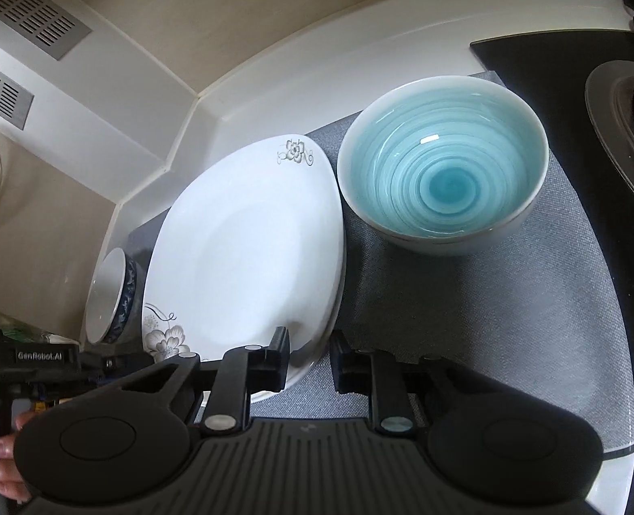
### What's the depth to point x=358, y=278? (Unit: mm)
Depth: 188 millimetres.

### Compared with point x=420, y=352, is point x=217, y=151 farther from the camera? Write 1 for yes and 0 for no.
1

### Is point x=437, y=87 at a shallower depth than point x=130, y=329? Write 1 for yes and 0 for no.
1

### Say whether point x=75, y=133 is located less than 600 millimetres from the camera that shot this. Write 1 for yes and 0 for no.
1

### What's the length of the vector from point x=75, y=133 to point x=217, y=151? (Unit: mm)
I'd say 195 millimetres.

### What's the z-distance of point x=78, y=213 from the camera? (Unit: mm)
Somewhere near 327 millimetres.

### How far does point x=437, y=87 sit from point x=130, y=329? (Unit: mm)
Roughly 340 millimetres.

